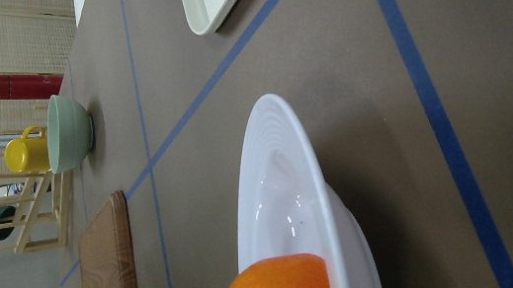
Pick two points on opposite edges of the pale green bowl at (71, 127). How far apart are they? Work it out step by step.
Real size ≈ 11.8 cm
Opposite edges: (70, 99), (70, 169)
Size in pixels = 169 - 99 = 70 px
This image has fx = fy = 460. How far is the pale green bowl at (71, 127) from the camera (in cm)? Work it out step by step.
Depth = focal length · real size / size in pixels = 460 · 11.8 / 70 = 77.5 cm
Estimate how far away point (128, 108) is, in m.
0.61
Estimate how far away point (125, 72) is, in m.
0.62
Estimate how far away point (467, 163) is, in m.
0.19
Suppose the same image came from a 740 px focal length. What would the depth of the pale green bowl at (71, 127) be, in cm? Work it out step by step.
Depth = focal length · real size / size in pixels = 740 · 11.8 / 70 = 124.7 cm
